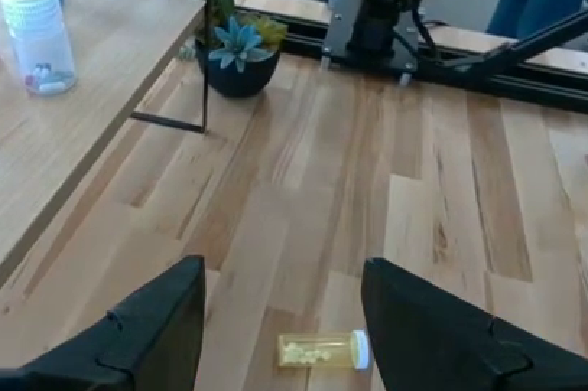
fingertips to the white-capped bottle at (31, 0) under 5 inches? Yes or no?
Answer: no
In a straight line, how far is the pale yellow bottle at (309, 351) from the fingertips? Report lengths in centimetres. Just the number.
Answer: 26.0
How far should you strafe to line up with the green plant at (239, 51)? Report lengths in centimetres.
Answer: 2.4 to the left
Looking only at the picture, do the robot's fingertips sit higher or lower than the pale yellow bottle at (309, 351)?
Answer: higher
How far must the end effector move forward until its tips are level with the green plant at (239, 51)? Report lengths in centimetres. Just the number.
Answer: 43.2
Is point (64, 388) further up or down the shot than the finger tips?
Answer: down
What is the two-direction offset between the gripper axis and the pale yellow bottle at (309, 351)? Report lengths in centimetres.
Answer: 3.4 to the right and 17.1 down
